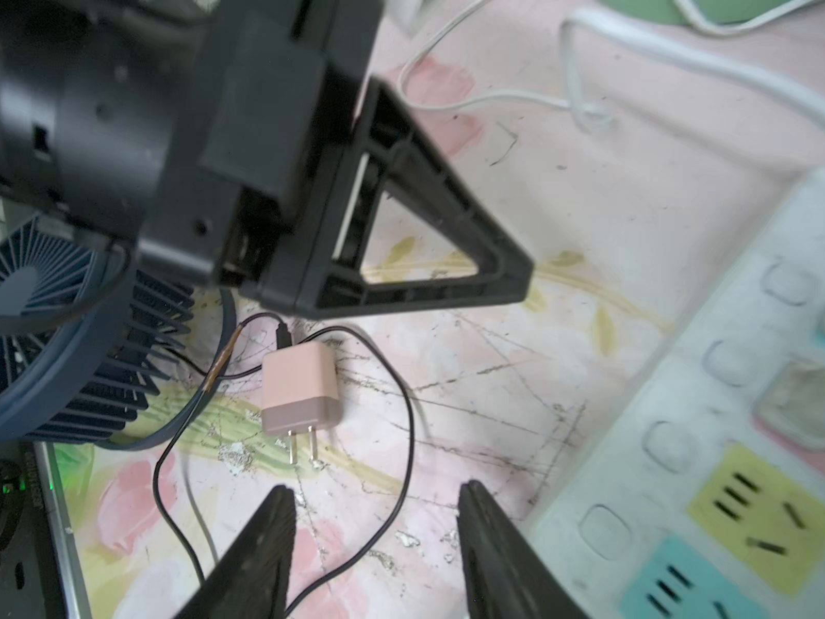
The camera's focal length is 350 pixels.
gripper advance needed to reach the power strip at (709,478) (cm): 4
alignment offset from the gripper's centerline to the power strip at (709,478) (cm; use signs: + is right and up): (+14, -3)
